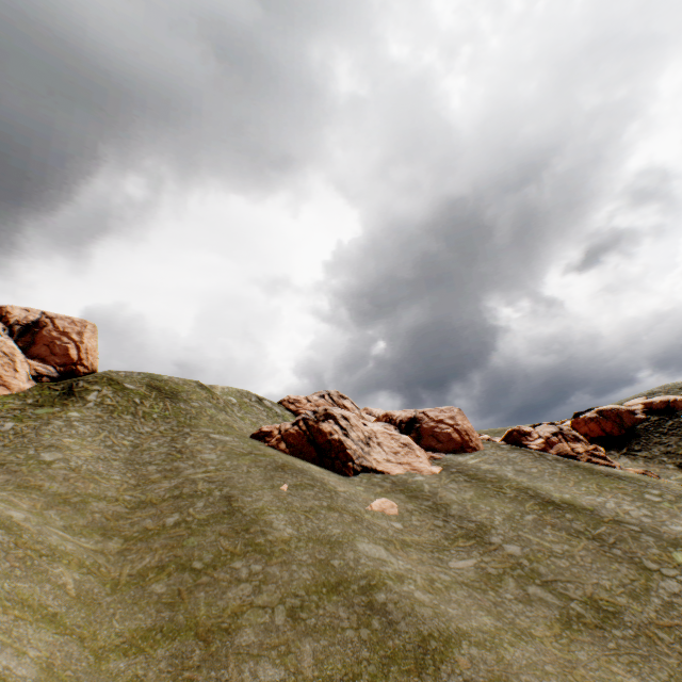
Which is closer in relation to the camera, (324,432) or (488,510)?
(488,510)

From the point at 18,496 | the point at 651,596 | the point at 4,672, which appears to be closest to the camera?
the point at 4,672

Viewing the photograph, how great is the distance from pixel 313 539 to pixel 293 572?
2.67 metres

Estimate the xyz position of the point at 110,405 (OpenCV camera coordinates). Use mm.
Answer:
(-23363, 6529, 34531)

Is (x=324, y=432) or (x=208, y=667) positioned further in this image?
(x=324, y=432)

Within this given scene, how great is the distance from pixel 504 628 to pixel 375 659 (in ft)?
19.4

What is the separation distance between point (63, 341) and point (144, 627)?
41213 mm

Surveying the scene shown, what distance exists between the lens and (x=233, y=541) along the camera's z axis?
16578 mm

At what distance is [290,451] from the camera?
32219mm

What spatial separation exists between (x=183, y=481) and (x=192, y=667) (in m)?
13.9

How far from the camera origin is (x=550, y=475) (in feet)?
97.1

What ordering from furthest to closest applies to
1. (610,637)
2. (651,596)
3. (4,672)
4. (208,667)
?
1. (651,596)
2. (610,637)
3. (208,667)
4. (4,672)

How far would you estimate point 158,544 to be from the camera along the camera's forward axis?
53.5ft

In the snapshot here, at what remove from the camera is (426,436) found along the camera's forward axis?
1523 inches

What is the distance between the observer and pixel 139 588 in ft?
44.2

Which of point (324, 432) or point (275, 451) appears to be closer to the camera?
point (275, 451)

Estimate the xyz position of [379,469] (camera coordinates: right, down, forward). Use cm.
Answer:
(355, 1171, 3111)

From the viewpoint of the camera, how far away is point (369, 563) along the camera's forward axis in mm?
15852

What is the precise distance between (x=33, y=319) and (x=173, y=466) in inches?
1192

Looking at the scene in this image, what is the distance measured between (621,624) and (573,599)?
1.74 metres

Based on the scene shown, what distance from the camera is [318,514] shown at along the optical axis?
66.0ft

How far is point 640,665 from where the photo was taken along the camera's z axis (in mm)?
12562

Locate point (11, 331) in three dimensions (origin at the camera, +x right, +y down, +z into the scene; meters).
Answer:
(-36.75, -1.01, 38.00)
